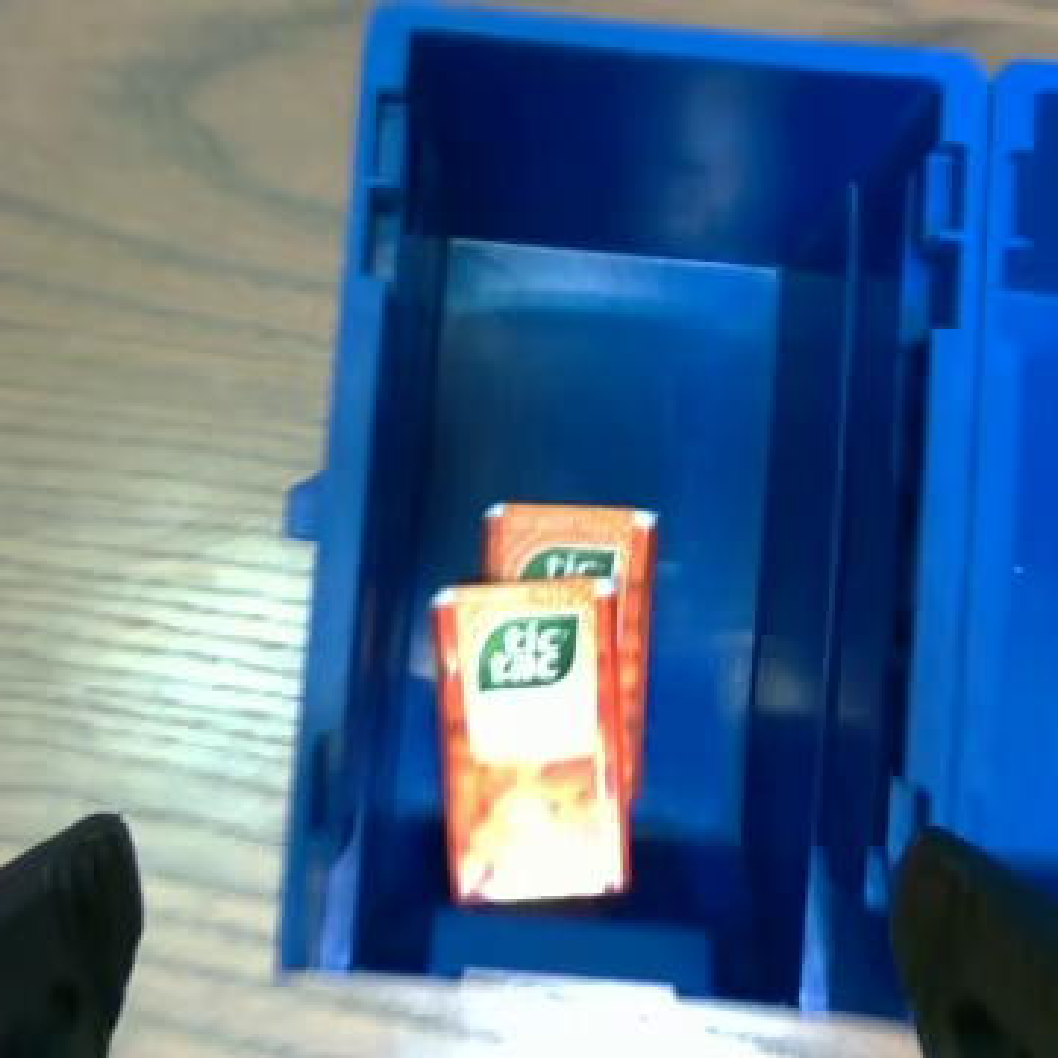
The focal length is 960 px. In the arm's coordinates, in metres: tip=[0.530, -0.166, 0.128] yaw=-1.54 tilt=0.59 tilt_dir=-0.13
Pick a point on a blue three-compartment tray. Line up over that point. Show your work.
Blue three-compartment tray: at (991, 339)
Where the gripper would land: (477, 766)
Error right in the image ≈ 0.077 m
Error up in the image ≈ 0.073 m
Image right, in the arm's axes = (cos(yaw), sin(yaw)) = (cos(-1.54), sin(-1.54)) = (0.031, -1.000)
Image up, in the arm's axes = (-sin(yaw), cos(yaw)) = (1.000, 0.031)
Move = error right × image right + error up × image up = 0.077 × (0.031, -1.000) + 0.073 × (1.000, 0.031) = (0.075, -0.075) m
Goal = tip + move = (0.530, -0.166) + (0.075, -0.075) = (0.605, -0.241) m
Distance to move = √(0.075² + (-0.075)²) = 0.106 m
Already lined up (within 0.02 m)? 0.106 ≥ 0.02, so no
